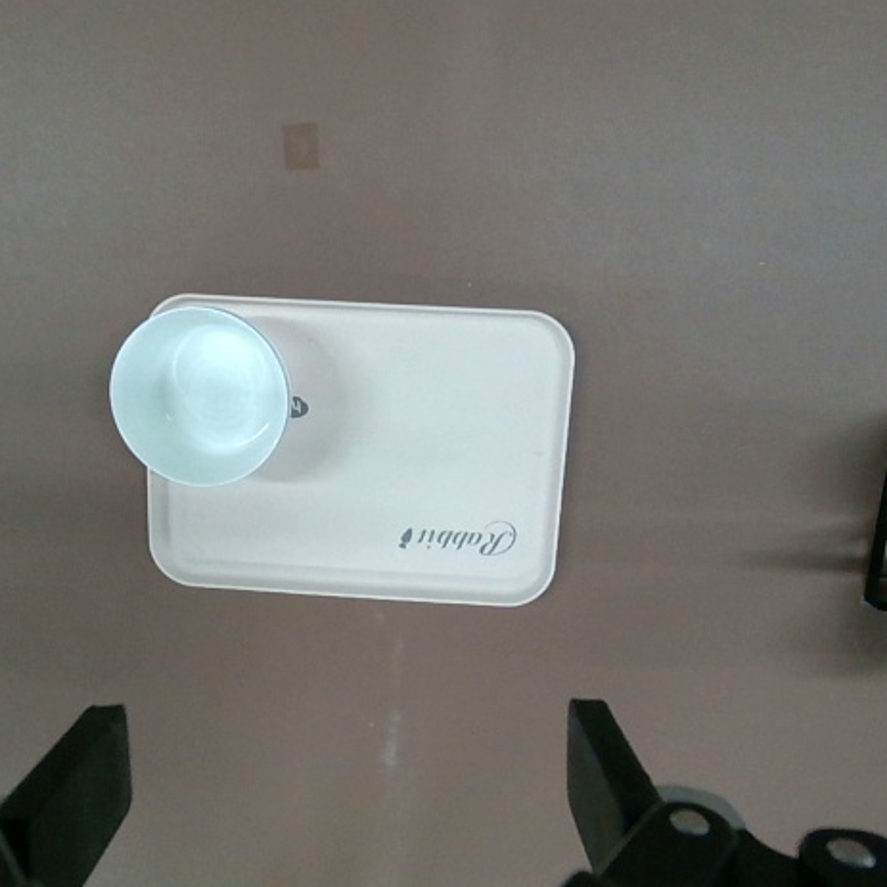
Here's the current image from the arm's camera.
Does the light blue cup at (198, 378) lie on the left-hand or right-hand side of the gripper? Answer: Left
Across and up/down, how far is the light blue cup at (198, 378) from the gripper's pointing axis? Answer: Left by 133 mm, up by 71 mm
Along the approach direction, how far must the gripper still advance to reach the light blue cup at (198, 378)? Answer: 373 mm
